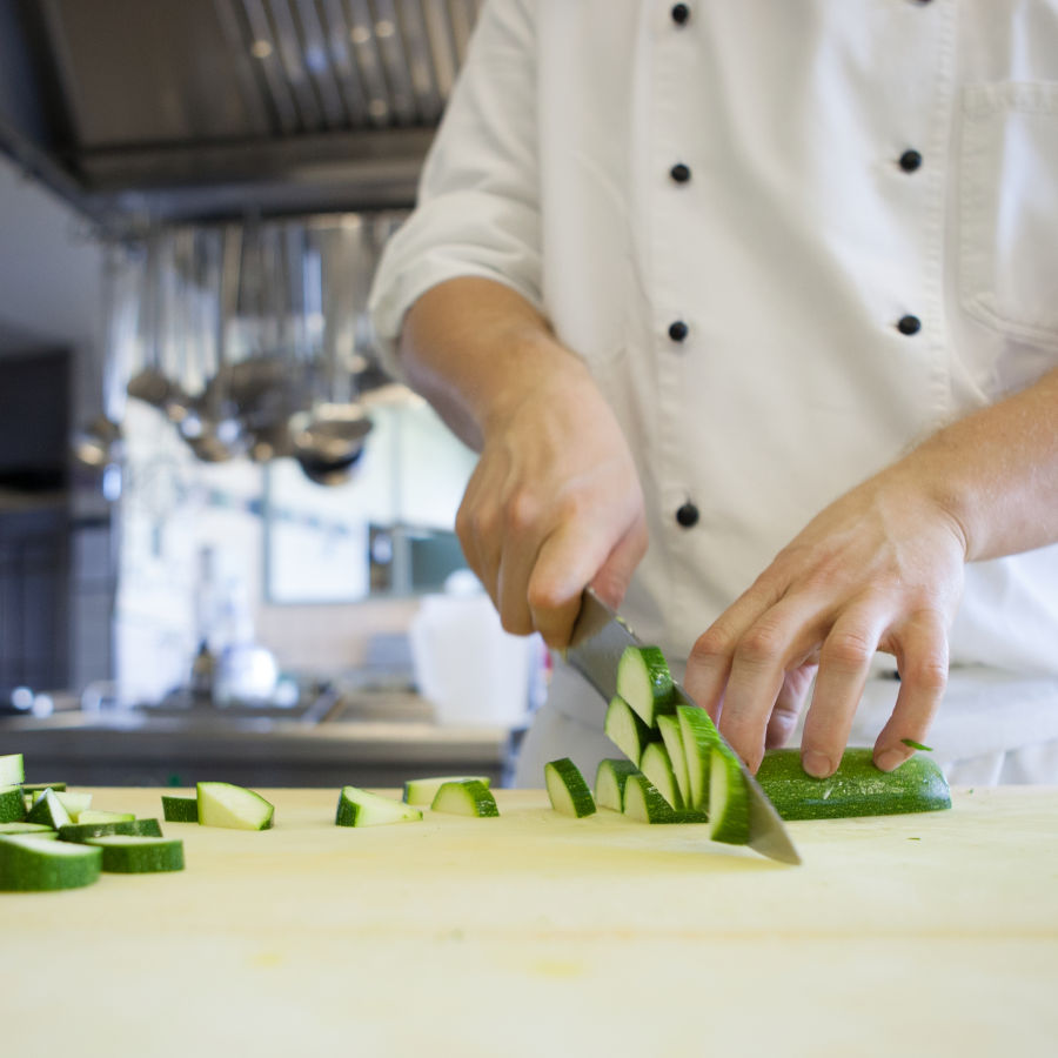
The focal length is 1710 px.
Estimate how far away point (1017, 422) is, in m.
0.919
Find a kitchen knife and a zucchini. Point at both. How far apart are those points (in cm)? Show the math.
Kitchen knife: at (601, 675), depth ≈ 96.5 cm
Zucchini: at (851, 787), depth ≈ 89.8 cm
Offset in the image plane ≈ 14.0 cm
Depth offset = 96.5 − 89.8 = 6.7 cm
Distance = √(offset in the image plane² + depth offset²) = √(14.0² + 6.7²) = 15.5 cm
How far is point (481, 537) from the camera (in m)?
0.998
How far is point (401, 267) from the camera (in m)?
1.187
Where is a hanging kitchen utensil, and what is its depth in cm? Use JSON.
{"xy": [337, 406], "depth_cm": 285.4}
